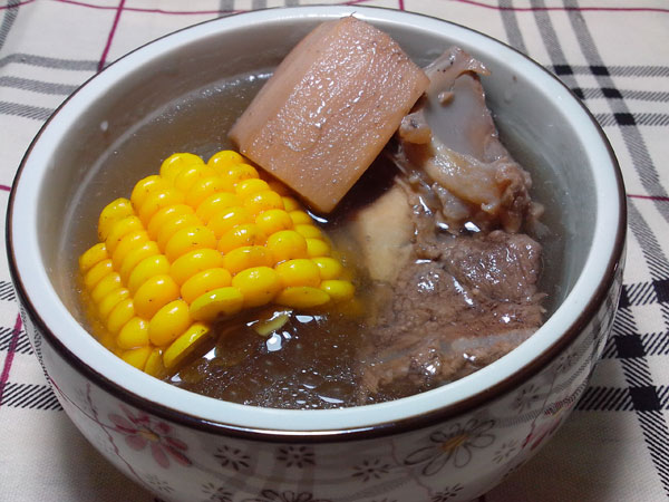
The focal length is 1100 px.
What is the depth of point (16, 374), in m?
0.271
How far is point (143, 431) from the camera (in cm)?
20.1
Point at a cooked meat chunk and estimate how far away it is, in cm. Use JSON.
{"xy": [454, 314], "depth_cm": 24.1}
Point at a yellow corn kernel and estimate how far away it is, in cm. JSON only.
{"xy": [194, 263], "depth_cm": 23.2}
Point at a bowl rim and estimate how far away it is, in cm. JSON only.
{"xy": [349, 430], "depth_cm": 19.1}
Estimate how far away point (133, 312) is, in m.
0.233
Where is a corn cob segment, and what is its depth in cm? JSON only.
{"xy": [200, 258], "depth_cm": 23.3}
